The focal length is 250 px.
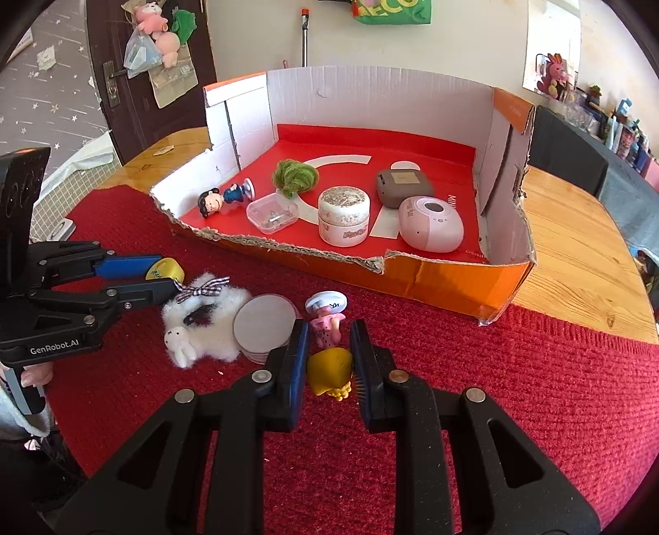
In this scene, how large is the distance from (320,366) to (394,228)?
123mm

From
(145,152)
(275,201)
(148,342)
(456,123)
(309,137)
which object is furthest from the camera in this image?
(145,152)

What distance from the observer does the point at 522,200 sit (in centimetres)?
12.8

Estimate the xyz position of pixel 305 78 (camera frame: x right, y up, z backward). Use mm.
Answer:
(-26, 223, -249)

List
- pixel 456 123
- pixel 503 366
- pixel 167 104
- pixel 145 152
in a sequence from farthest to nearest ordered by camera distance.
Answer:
pixel 167 104 > pixel 145 152 > pixel 456 123 > pixel 503 366

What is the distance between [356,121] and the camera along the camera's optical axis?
0.883 ft

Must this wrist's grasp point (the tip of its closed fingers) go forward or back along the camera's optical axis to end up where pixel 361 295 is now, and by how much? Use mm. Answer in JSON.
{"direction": "forward", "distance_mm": 22}

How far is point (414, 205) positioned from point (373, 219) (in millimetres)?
43

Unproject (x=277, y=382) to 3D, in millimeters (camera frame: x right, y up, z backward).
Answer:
(-16, -38, -74)

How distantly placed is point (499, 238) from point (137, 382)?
25.9 cm

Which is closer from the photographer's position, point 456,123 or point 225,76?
point 456,123

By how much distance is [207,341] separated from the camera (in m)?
0.121

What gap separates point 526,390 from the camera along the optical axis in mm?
96

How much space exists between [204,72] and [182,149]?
131.0cm

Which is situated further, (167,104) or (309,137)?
(167,104)

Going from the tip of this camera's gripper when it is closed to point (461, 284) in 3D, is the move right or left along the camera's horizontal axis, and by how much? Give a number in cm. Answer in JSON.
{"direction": "right", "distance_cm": 6.0}

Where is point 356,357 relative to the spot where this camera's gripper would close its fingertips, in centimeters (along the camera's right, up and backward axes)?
(1.0, 0.0, 3.6)

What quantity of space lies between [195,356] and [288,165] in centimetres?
17.6

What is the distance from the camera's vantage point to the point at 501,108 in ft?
0.499

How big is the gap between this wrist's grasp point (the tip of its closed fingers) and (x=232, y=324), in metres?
0.053

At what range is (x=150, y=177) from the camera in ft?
1.076

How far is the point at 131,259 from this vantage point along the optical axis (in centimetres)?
14.5

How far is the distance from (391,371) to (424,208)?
0.114 metres

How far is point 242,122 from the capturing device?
0.252 metres

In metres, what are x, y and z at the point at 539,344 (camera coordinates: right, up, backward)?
(0.134, -0.052, -0.113)

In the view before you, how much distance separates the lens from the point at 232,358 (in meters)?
0.122

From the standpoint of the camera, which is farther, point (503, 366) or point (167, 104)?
point (167, 104)
